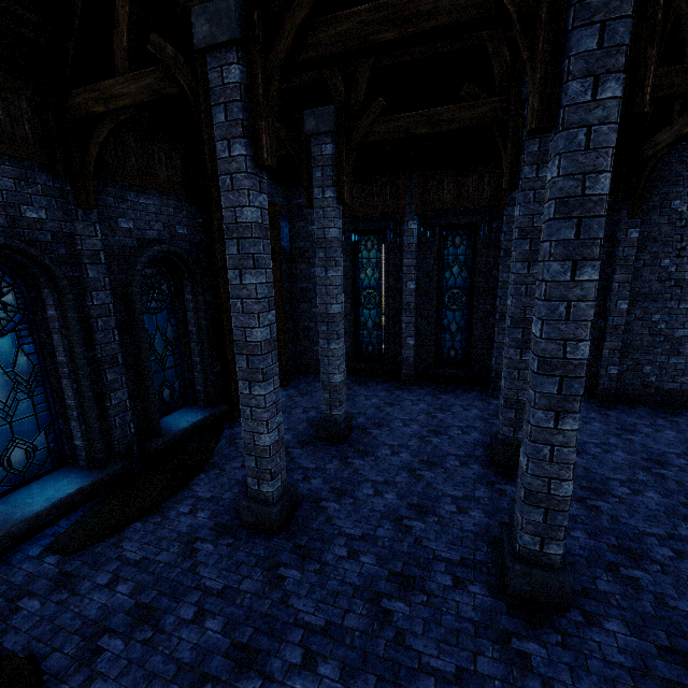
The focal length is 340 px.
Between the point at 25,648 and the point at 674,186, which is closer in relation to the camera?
the point at 25,648

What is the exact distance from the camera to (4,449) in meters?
5.53

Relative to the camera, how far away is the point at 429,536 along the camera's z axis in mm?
5422

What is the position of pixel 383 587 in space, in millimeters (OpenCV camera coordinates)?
(524, 3249, 4590)

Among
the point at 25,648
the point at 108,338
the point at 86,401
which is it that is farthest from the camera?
the point at 108,338

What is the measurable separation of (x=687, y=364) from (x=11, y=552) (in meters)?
15.6

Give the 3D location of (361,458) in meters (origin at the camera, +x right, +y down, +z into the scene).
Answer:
(0.40, 2.56, 7.69)

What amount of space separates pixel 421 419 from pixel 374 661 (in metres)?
6.23

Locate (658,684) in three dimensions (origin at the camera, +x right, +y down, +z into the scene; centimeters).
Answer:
(317, 343, 347)

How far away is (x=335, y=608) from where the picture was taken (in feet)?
14.2

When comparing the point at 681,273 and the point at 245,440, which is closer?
the point at 245,440

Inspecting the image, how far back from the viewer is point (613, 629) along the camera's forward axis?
3.99m

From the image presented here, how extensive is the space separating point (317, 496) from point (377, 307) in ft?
25.6

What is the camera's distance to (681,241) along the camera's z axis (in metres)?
9.13

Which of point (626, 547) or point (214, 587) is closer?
point (214, 587)

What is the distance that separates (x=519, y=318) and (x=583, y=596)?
4.27 metres

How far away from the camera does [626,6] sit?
2957 millimetres

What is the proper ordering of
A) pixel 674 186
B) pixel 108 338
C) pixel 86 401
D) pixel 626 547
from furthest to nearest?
pixel 674 186, pixel 108 338, pixel 86 401, pixel 626 547

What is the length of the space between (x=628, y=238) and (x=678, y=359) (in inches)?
147

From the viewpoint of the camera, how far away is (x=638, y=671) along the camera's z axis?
3582mm

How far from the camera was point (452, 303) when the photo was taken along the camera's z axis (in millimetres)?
11867

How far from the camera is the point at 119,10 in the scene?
16.1 feet

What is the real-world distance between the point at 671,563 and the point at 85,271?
1025 cm
